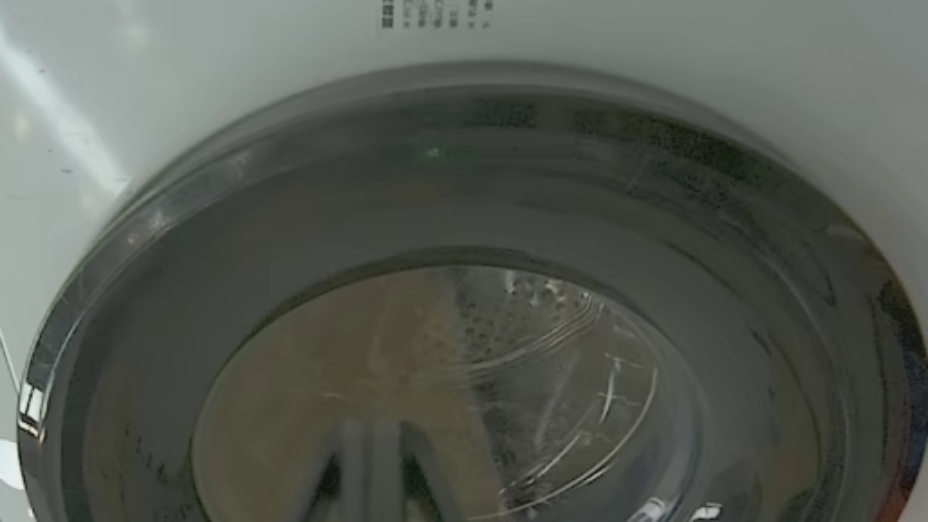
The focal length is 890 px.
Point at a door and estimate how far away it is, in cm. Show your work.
Position in the image: (836, 353)
Edge pixels: (40, 335), (910, 437)
Size in the image = √((910 - 40)² + (437 - 335)²) = 876 px
Physical size ≈ 43.6 cm
Distance from the camera = focal length × physical size / size in the image = 890 × 43.6 / 876 = 44.3 cm
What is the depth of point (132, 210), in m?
0.387
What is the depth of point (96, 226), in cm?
43.5
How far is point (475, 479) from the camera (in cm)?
57.2
